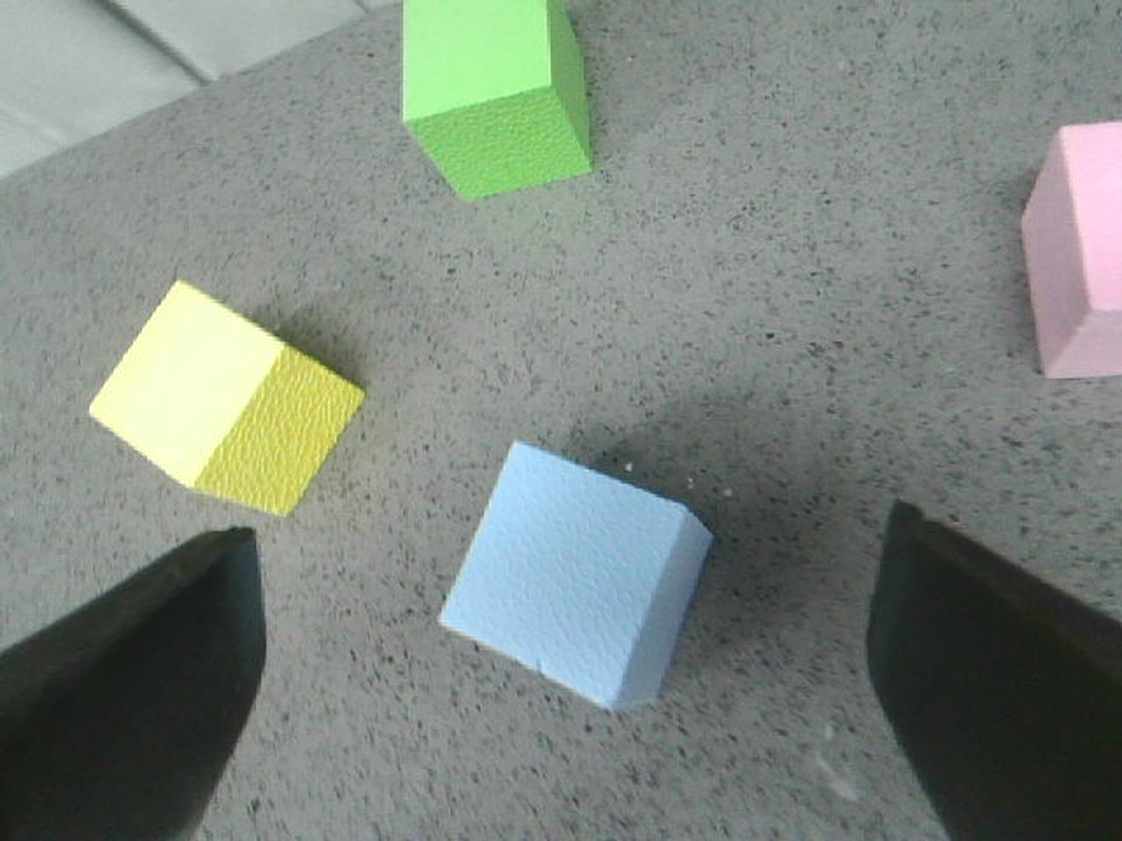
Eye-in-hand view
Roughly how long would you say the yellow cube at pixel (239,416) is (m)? Around 0.085 m long.
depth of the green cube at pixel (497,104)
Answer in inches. Around 12.7 in.
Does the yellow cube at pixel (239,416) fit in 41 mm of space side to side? No.
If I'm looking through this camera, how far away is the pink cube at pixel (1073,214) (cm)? The camera is 24.8 cm from the pink cube at pixel (1073,214).
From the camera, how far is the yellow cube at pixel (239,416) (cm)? 30.8 cm, roughly.
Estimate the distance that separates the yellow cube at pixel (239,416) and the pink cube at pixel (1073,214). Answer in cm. 27.5 cm or so.
